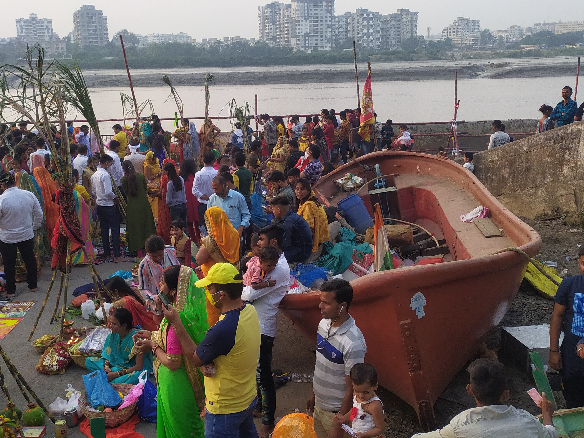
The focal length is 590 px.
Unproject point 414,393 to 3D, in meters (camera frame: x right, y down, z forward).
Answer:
(0.90, 1.27, 4.33)

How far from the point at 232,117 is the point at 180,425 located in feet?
40.5

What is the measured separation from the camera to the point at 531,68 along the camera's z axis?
198 ft

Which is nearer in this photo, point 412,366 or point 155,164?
point 412,366

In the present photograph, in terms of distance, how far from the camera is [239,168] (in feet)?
29.9

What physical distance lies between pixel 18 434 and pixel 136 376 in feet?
3.20

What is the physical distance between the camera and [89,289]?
7295mm

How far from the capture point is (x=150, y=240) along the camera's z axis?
5.10m

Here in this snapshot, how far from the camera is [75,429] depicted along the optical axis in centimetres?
468

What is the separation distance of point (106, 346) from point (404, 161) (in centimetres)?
713

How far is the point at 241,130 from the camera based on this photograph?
15244 mm

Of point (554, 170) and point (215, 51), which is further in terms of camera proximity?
point (215, 51)

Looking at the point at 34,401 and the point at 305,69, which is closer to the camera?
the point at 34,401

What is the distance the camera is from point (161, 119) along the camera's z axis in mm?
14774

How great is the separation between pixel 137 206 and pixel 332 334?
5826mm

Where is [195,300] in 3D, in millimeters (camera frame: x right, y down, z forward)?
(-619, 521, 3755)

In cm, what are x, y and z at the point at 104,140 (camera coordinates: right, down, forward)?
(-581, -243, 1806)

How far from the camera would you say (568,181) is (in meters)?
10.2

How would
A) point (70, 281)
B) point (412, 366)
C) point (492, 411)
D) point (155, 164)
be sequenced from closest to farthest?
point (492, 411), point (412, 366), point (70, 281), point (155, 164)

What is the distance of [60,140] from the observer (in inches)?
251

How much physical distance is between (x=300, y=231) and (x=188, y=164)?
3609 millimetres

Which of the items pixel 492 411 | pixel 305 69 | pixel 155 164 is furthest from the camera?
pixel 305 69

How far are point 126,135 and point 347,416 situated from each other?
36.3 ft
